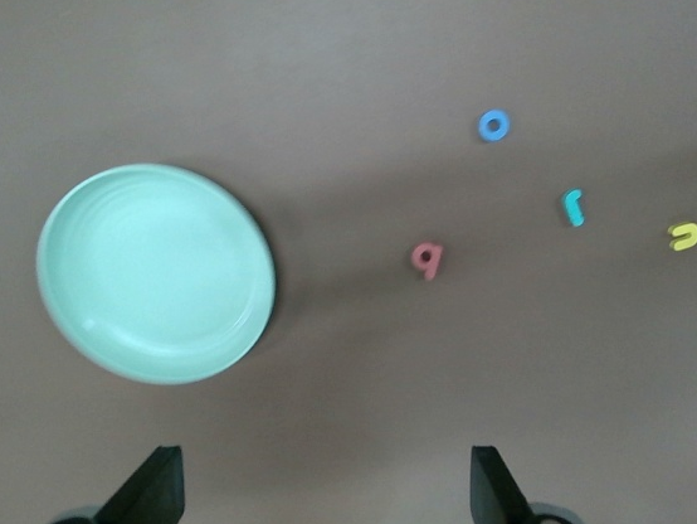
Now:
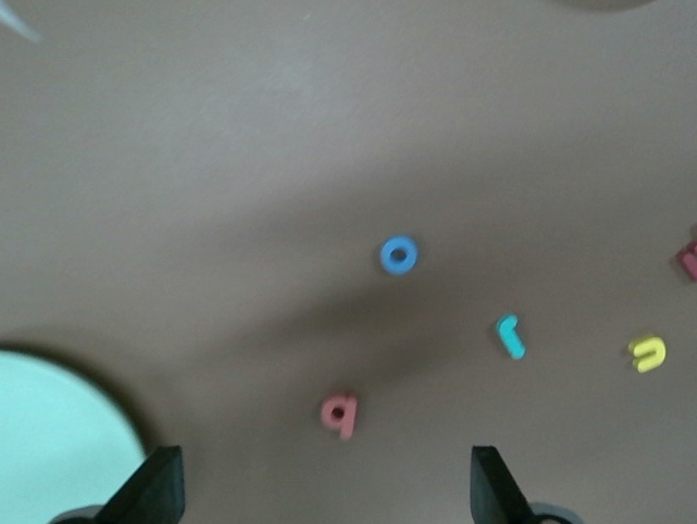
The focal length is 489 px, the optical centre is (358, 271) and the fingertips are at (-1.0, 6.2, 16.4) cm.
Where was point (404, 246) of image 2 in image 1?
[499, 118]
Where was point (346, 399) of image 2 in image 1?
[434, 246]
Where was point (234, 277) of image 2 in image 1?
[357, 132]
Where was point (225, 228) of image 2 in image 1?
[356, 89]
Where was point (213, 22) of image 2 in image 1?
out of view
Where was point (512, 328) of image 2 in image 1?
[576, 200]
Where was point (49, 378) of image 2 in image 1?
[214, 196]
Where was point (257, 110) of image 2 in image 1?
out of view
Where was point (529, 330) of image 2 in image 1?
[589, 204]
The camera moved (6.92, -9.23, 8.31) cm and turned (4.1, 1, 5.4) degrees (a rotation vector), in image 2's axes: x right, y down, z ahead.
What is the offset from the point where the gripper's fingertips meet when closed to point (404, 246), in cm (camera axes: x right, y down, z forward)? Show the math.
In image 1: (499, 118)
Lens distortion: small
With the camera's turn undone = (499, 118) rotated by (-4.1, -1, -5.4) degrees = (474, 144)
Parallax in y = 144 − 246 = -102 px
Pixels from centre = 144 − 271 = -127 px
Depth = (focal length × move down − pixels from centre × move ahead) / parallax = (489 × (-9.23) − (-127) × 8.31) / (-102) = (-4513.47 − (-1055.37)) / (-102) = -3458.1 / (-102) = 33.9 cm
Right of the camera = (x − centre x) × depth / focal length = (404 − 358) × 33.9 / 489 = 3.2 cm
Down from the camera = (y − centre y) × depth / focal length = (246 − 271) × 33.9 / 489 = -1.7 cm
Offset = (right, down, depth) − fingertips = (3.2, -1.7, 33.9) − (-1.0, 6.2, 16.4) = (4.2, -7.9, 17.5) cm
Between the fingers? no
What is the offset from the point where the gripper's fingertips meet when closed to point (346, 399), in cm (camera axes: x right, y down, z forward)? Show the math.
In image 1: (434, 246)
Lens distortion: small
With the camera's turn undone = (434, 246) rotated by (-4.1, -1, -5.4) degrees = (424, 274)
Parallax in y = 274 − 399 = -125 px
Pixels from centre = 274 − 271 = 3 px
Depth = (focal length × move down − pixels from centre × move ahead) / parallax = (489 × (-9.23) − 3 × 8.31) / (-125) = (-4513.47 − 24.93) / (-125) = -4538.4 / (-125) = 36.3 cm
Right of the camera = (x − centre x) × depth / focal length = (346 − 358) × 36.3 / 489 = -0.9 cm
Down from the camera = (y − centre y) × depth / focal length = (399 − 271) × 36.3 / 489 = 9.5 cm
Offset = (right, down, depth) − fingertips = (-0.9, 9.5, 36.3) − (-1.0, 6.2, 16.4) = (0.1, 3.3, 19.9) cm
Between the fingers? no
